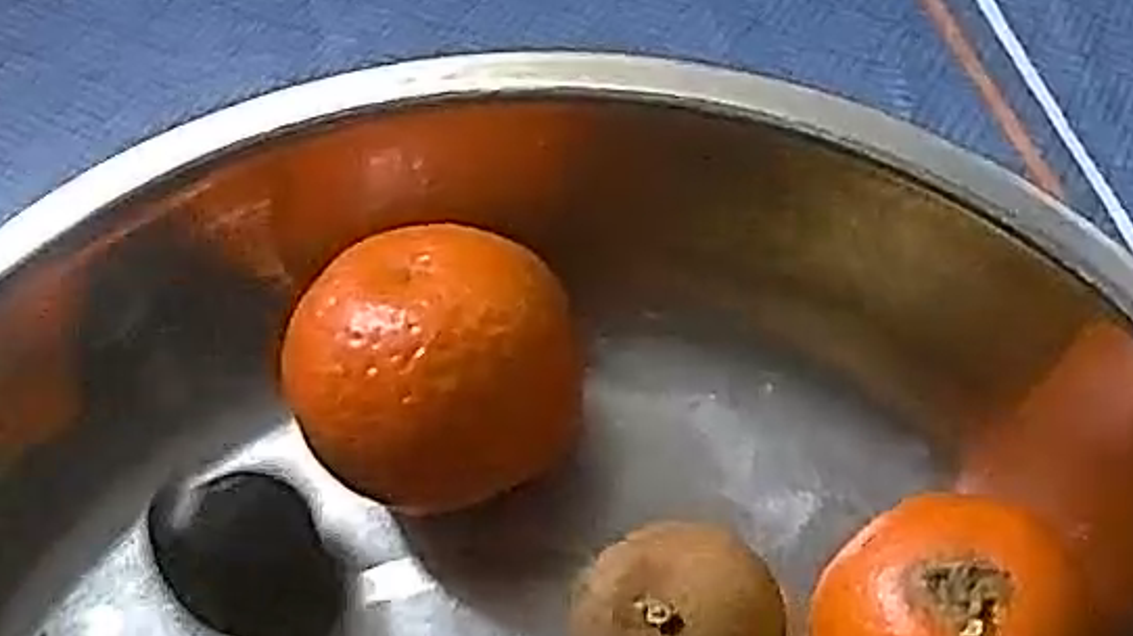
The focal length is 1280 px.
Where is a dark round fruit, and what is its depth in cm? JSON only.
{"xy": [239, 553], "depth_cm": 17.4}
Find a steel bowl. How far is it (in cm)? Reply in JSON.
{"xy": [833, 316], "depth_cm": 17.3}
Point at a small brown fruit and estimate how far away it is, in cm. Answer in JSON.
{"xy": [682, 618], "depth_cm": 15.0}
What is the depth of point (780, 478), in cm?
17.7
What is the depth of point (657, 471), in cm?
18.0
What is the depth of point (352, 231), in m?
0.184
